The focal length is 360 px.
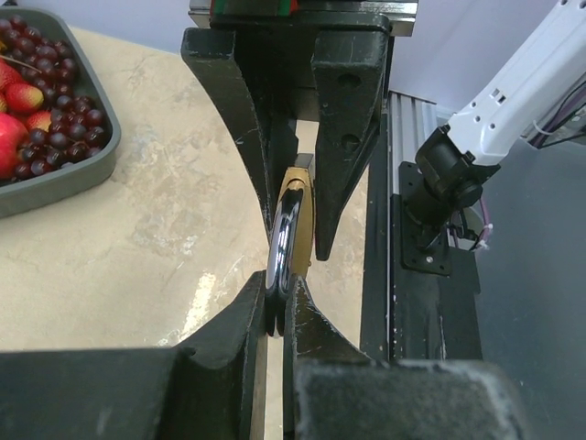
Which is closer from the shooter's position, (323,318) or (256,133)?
(323,318)

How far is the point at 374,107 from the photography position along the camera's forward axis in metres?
0.135

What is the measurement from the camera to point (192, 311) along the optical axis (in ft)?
1.306

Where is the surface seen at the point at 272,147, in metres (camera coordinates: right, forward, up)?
(-0.012, 0.163, 0.034)

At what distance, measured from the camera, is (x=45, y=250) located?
1.314ft

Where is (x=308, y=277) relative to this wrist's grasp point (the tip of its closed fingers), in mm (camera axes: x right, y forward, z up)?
(20, 300, -44)

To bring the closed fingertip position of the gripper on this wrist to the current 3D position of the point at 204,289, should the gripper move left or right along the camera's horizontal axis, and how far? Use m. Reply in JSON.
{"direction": "left", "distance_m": 0.101}

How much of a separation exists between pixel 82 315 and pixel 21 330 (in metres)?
0.054

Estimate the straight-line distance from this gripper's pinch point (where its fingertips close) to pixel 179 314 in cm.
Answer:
28.4

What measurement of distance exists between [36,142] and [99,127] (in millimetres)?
71

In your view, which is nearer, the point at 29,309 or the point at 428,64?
the point at 29,309

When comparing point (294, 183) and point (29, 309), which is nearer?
point (294, 183)

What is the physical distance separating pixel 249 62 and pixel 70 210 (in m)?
0.403

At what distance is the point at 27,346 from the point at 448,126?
1.679 ft

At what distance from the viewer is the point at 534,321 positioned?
1.543ft

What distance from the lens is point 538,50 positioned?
337 millimetres

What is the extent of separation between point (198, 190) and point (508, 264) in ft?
1.500

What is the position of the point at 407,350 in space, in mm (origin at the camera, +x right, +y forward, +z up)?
(129, 419, -150)

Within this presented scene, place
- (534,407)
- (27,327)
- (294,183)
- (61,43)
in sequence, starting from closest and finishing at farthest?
(294,183) < (27,327) < (534,407) < (61,43)

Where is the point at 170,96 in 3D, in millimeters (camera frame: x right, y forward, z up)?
(-209, 580, 206)

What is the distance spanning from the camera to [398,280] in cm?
46.9

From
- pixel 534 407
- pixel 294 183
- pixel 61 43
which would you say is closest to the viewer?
pixel 294 183

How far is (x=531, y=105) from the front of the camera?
0.360 metres

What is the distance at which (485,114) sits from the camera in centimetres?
38.7

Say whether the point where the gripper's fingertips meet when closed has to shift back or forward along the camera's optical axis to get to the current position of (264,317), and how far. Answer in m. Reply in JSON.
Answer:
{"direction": "back", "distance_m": 0.052}

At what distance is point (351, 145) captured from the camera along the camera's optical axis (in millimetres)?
148

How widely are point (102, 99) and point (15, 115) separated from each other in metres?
0.106
